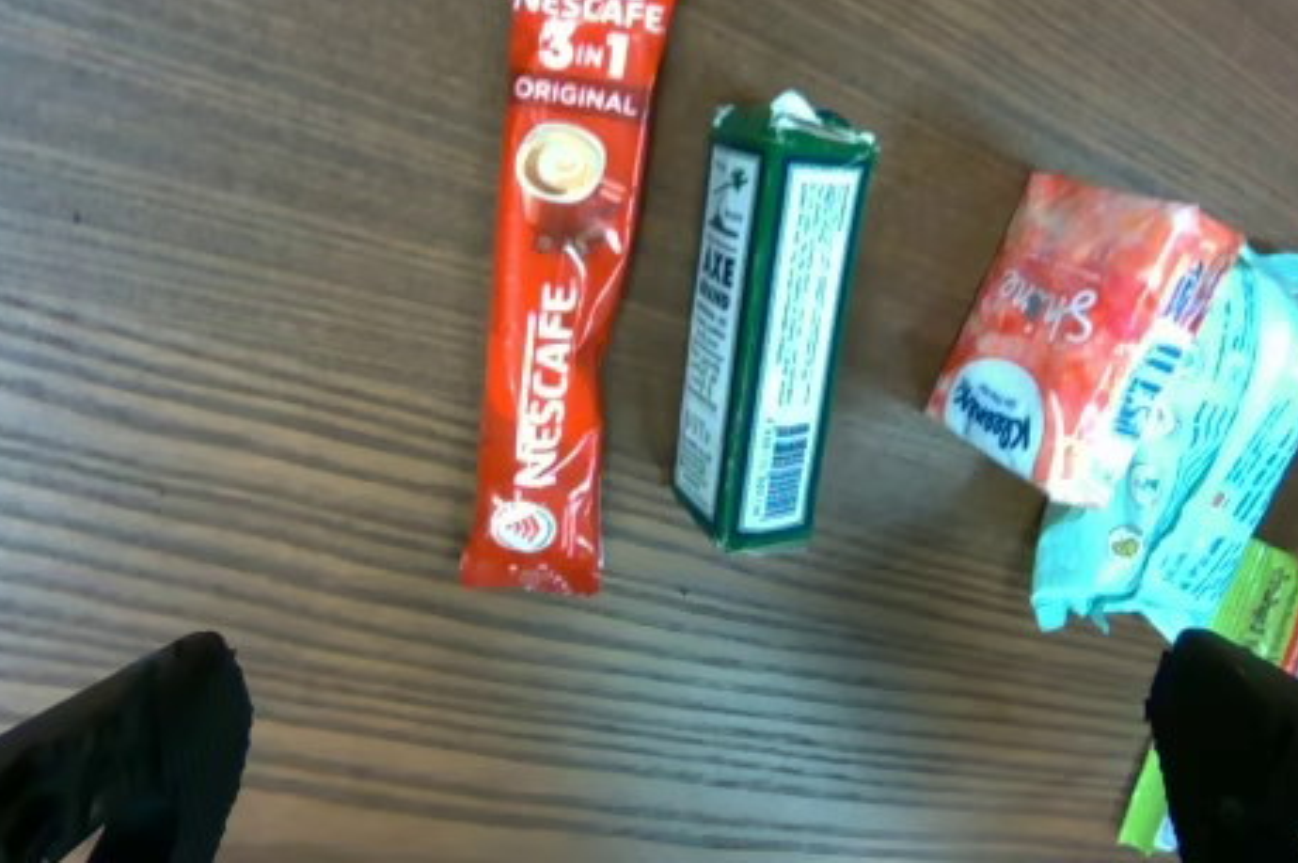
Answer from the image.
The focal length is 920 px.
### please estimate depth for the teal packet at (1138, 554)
That's 0.262m.

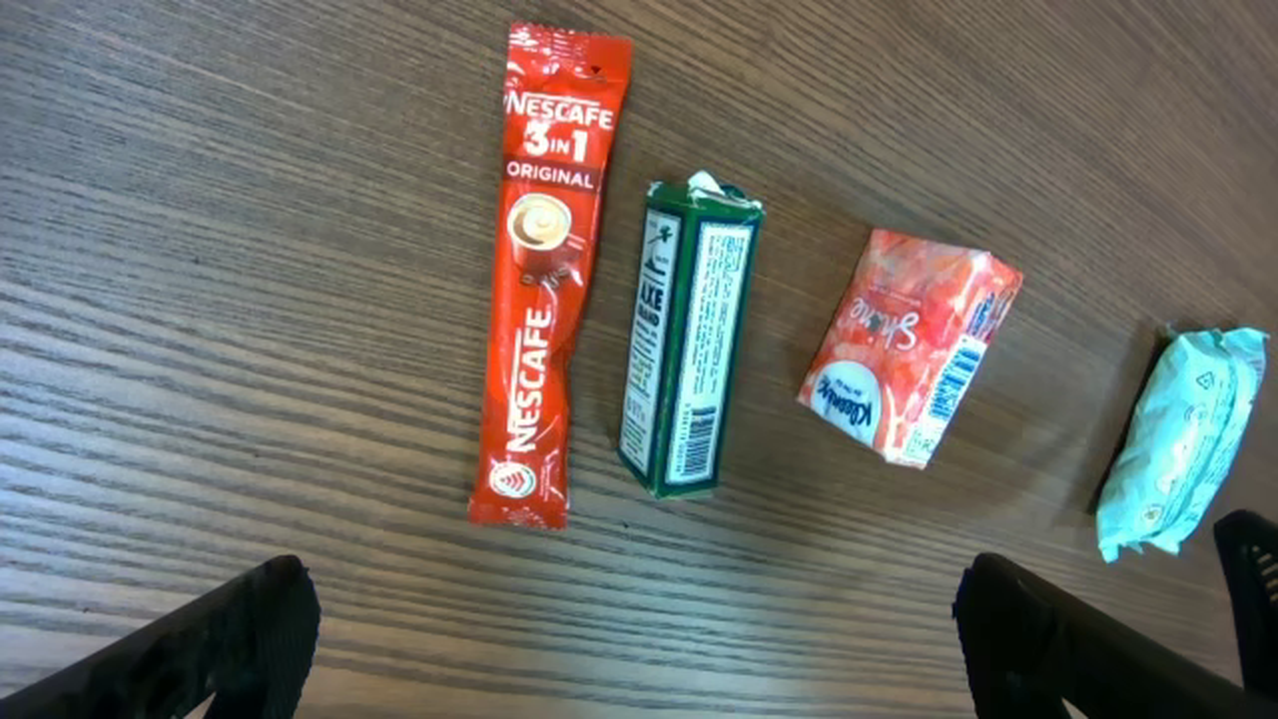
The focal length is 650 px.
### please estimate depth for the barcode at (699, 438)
That's 0.209m.

